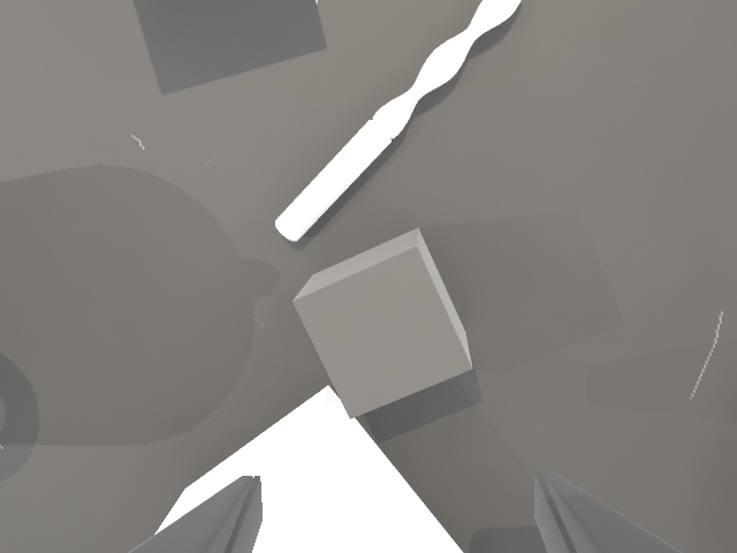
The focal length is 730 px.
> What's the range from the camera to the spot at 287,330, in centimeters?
20.7 centimeters
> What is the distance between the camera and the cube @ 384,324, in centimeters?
17.1 centimeters
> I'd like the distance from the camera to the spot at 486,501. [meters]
0.213 meters
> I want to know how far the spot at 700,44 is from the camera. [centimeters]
18.4 centimeters
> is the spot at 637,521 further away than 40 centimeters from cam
no
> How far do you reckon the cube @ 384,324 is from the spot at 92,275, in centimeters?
9.1 centimeters
